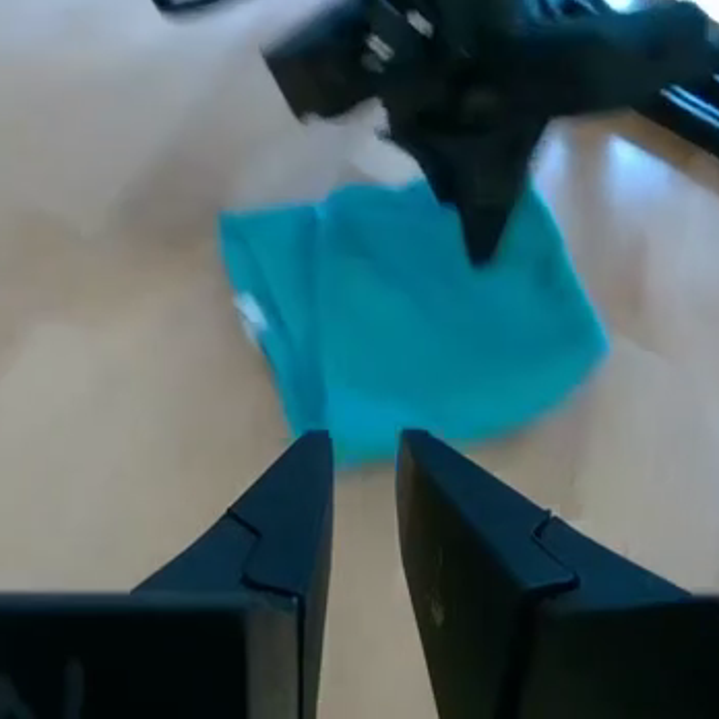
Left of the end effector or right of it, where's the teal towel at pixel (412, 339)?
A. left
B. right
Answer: B
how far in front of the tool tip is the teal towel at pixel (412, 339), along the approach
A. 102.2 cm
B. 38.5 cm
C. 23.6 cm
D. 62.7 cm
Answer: C
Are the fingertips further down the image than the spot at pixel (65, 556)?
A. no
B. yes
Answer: A
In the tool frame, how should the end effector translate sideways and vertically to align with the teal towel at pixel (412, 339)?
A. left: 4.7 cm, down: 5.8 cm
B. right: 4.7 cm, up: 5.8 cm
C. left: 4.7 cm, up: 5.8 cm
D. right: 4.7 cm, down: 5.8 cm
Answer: D
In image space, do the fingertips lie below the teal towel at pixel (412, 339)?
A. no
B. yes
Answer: B
